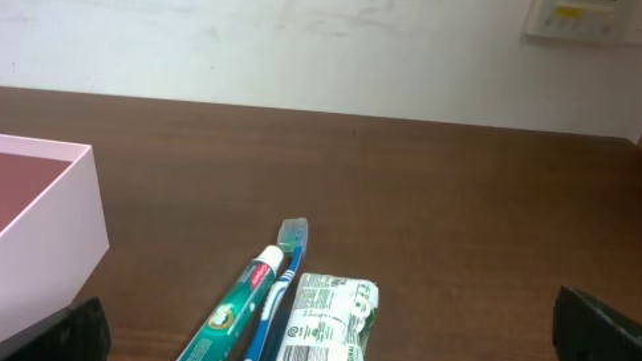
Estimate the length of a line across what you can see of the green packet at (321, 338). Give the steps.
Physical span ≈ 4.8 cm
Opposite edges: (284, 335), (365, 343)
Span in pixels = √((365 - 284)² + (343 - 335)²) = 81 px
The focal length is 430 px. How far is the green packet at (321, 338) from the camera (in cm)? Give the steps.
Depth = focal length × physical span / span in pixels = 430 × 4.8 / 81 = 25.5 cm
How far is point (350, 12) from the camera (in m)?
0.565
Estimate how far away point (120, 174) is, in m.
0.436
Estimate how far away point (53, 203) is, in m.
0.260
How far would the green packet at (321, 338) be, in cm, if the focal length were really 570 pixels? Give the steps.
Depth = focal length × physical span / span in pixels = 570 × 4.8 / 81 = 33.8 cm
